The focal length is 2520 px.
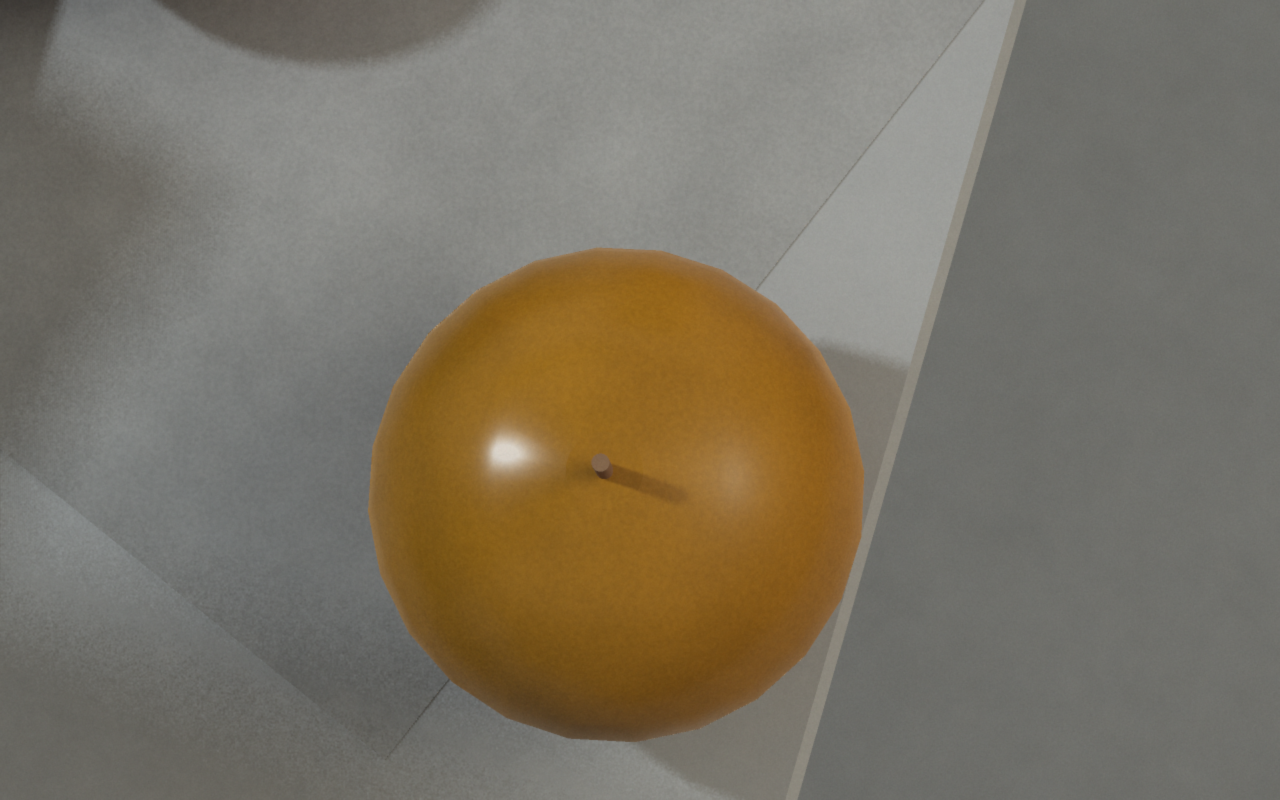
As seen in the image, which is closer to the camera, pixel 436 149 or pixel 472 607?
pixel 472 607

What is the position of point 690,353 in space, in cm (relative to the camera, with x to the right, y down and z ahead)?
(0.7, -0.7, 36.5)

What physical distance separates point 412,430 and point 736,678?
0.197ft

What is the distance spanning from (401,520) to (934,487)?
3.287 feet

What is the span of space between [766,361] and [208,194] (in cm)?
12.0

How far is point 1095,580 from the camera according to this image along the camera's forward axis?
134.4cm

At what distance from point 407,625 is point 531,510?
3.8 cm

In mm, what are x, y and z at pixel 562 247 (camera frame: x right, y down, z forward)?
(-13, -26, 435)

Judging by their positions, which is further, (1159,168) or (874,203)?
(1159,168)

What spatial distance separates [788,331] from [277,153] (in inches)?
4.28

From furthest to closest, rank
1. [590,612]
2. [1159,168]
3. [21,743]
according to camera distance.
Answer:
[1159,168], [21,743], [590,612]

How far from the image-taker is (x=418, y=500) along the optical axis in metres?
0.37

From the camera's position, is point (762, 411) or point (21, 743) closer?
point (762, 411)

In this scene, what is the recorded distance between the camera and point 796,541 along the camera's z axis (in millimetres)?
367

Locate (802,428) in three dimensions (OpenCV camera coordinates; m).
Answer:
(0.024, 0.004, 0.369)

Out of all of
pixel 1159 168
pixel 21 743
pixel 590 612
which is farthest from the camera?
pixel 1159 168

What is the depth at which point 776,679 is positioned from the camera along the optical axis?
383 mm

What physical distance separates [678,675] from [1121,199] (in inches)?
41.26

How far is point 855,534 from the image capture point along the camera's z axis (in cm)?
38.2

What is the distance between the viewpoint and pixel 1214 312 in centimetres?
136.1

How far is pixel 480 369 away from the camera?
0.37m

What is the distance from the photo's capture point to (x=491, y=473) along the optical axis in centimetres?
36.1

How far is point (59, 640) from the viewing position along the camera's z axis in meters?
0.43
